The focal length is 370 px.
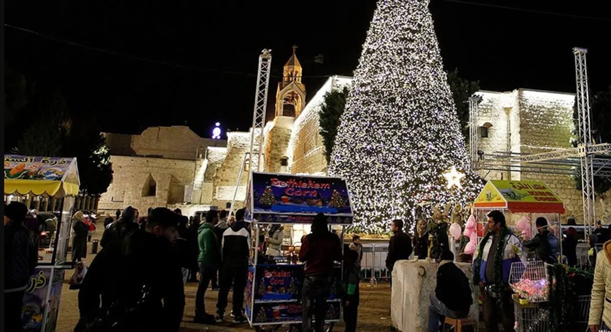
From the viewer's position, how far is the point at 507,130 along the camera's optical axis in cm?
2150

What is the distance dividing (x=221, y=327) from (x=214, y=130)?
1880 inches

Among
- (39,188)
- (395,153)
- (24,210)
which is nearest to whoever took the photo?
(24,210)

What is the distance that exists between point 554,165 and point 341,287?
20.6m

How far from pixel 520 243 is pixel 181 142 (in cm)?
4571

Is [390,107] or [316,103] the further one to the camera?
[316,103]

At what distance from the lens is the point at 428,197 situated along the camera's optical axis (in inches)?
489

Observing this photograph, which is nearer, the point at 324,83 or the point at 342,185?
the point at 342,185

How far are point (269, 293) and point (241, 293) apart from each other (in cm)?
88

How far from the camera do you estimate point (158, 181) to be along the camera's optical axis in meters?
39.9

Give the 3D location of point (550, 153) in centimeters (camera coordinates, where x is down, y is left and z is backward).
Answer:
(-46, -914, -1388)

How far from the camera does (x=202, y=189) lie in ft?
131

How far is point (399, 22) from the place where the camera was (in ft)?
43.8

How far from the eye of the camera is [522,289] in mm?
3695

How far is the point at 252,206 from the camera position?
483cm

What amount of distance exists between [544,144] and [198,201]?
3127 cm

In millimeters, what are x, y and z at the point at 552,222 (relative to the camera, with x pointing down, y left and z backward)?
(1369, -5935, -8930)

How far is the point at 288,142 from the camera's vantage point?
3319cm

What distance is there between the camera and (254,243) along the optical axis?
549 cm

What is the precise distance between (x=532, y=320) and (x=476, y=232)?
4714 millimetres

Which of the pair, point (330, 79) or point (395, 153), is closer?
point (395, 153)

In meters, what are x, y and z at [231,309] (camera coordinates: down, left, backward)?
(2.51, 1.30, -6.51)

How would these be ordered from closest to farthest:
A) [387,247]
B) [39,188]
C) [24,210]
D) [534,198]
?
[24,210]
[39,188]
[534,198]
[387,247]
